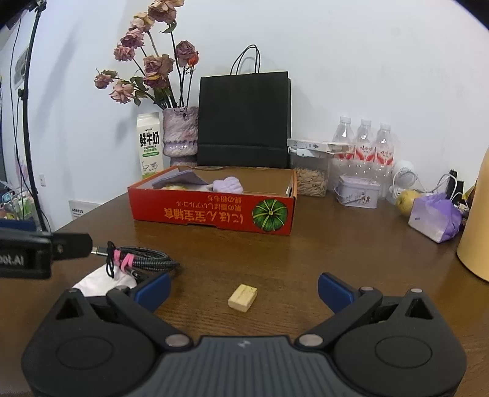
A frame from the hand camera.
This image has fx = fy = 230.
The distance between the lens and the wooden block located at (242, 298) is 234 mm.
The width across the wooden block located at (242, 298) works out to 25 mm.
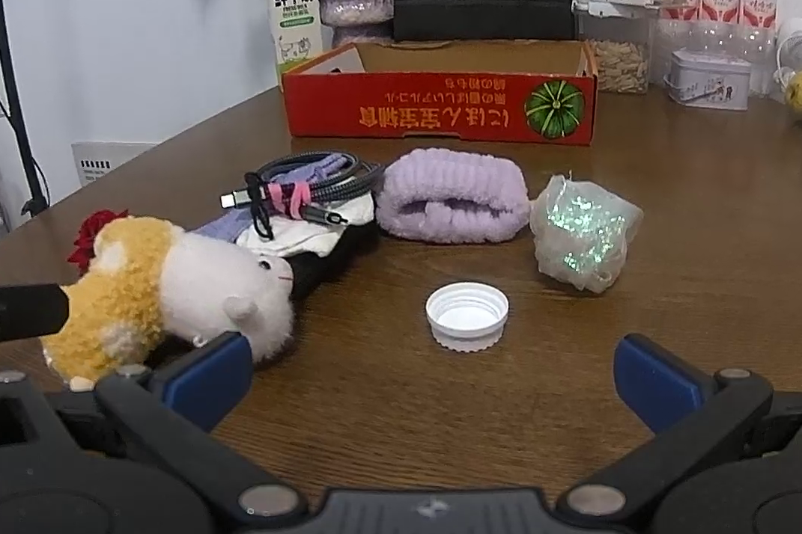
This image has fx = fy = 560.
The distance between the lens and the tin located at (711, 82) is 653 mm.
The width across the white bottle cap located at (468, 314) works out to 42 mm.
